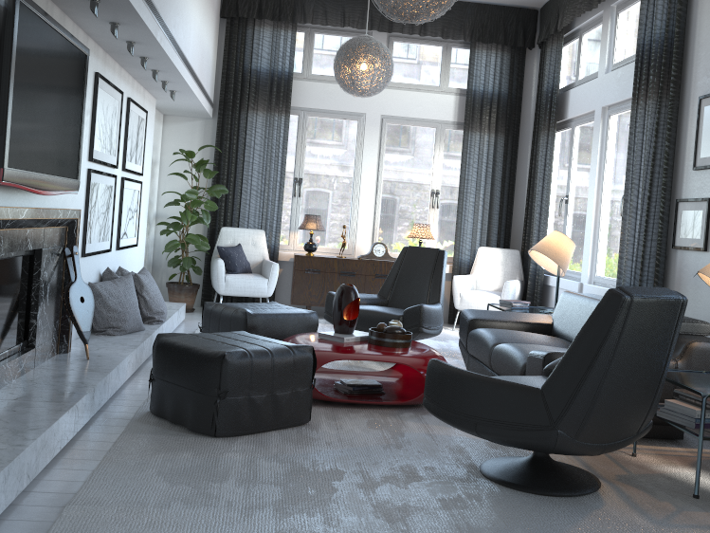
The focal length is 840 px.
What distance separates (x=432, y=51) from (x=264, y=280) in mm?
2966

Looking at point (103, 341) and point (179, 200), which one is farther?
point (179, 200)

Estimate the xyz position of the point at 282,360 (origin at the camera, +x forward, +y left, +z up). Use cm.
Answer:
(380, 33, -42)

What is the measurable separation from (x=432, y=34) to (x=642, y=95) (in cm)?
303

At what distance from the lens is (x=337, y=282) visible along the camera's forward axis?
8122 mm

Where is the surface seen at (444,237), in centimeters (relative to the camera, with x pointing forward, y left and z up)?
(871, -93, 30)

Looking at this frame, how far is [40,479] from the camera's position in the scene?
294cm

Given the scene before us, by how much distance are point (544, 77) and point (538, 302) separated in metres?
2.23

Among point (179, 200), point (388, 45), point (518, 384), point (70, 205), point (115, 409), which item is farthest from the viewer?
point (388, 45)

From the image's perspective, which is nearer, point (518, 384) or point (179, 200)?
point (518, 384)

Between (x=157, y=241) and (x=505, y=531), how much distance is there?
630 cm

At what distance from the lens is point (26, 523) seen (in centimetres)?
254

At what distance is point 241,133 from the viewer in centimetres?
831

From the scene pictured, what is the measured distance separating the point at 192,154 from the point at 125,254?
1675 millimetres

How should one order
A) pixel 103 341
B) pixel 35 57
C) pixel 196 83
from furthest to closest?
1. pixel 196 83
2. pixel 103 341
3. pixel 35 57

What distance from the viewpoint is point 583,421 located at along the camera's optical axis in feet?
9.75

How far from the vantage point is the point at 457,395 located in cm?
321

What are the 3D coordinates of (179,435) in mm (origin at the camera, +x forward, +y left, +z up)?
(3611, 745, -718)

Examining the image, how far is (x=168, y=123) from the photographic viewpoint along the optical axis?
8.38 metres

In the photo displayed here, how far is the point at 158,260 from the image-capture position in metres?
8.45

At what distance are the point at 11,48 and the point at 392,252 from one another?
19.2ft

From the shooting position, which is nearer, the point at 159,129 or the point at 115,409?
the point at 115,409

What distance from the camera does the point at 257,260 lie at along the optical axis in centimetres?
826
